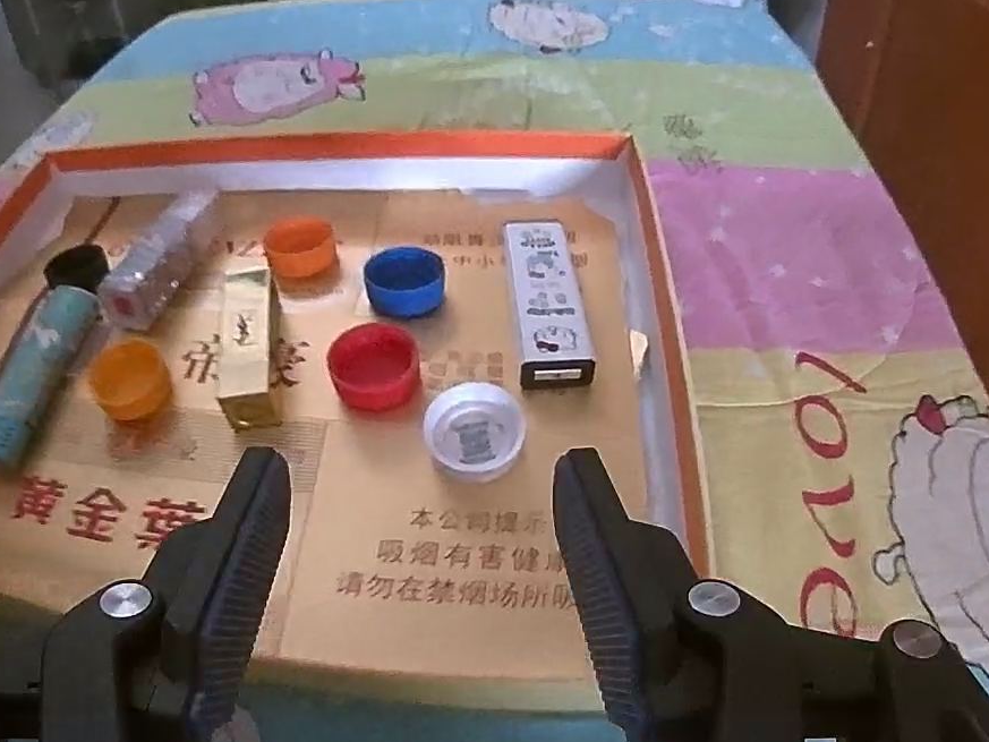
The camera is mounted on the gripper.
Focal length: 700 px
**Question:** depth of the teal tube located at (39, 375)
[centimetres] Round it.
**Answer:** The depth is 24 cm.

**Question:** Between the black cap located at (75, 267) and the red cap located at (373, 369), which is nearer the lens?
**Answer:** Closer: the red cap

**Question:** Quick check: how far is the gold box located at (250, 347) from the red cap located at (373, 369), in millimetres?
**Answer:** About 42 mm, straight-line.

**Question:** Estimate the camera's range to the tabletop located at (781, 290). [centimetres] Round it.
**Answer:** 26 cm.

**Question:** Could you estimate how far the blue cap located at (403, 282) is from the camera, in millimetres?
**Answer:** It's roughly 266 mm from the lens.

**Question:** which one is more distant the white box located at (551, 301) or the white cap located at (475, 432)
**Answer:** The white box.

